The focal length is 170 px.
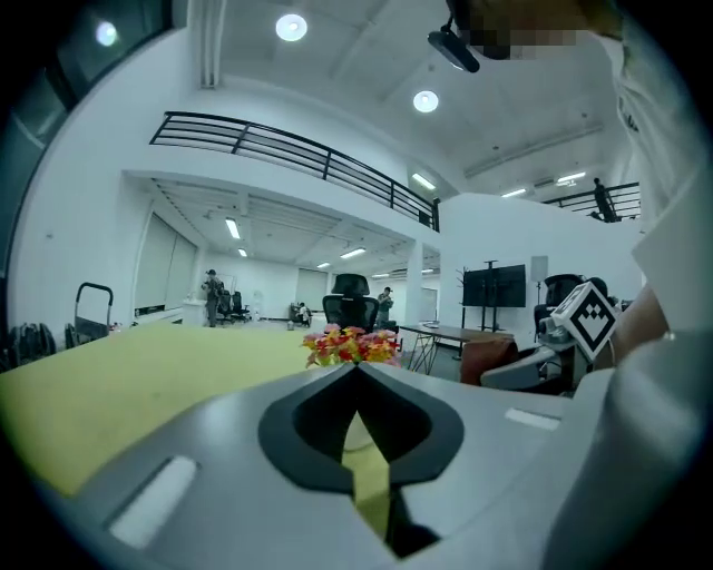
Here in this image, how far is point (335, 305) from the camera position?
146.5 cm

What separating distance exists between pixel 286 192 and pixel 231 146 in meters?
1.27

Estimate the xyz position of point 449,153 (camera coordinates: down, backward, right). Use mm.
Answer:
(-4367, -4492, 3217)

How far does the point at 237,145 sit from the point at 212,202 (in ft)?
4.39

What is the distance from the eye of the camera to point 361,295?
1.42 metres

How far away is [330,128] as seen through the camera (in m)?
2.84

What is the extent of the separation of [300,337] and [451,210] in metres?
4.51

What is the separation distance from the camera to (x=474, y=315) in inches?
111.37

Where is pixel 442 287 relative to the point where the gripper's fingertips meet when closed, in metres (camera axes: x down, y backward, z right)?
(0.126, -3.617, 2.066)

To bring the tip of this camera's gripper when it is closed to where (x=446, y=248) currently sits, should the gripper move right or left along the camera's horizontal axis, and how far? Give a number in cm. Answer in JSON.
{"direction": "right", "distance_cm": 221.9}

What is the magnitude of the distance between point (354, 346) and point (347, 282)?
3.902 ft

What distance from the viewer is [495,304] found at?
8.010 feet

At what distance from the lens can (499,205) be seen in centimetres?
279.3

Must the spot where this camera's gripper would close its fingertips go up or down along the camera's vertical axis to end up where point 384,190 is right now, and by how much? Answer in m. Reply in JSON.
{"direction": "up", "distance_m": 1.960}

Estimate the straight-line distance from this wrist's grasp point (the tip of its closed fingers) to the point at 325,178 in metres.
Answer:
3.14

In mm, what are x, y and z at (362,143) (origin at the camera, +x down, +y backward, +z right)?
(-3209, -3279, 166)

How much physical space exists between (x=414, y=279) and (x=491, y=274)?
153.5cm

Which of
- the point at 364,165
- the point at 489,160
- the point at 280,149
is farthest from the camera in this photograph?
the point at 489,160

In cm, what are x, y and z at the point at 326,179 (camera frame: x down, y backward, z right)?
(-180.8, -273.4, -51.1)

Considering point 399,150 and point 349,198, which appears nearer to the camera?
point 349,198

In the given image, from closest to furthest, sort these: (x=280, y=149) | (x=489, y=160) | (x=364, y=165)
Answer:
(x=280, y=149), (x=364, y=165), (x=489, y=160)

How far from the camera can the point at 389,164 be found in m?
3.71

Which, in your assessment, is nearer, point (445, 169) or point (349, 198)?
point (349, 198)

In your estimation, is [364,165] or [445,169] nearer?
[364,165]

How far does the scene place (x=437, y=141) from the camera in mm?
4166

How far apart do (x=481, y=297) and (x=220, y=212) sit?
18.336 ft

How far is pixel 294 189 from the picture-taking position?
87.95 inches
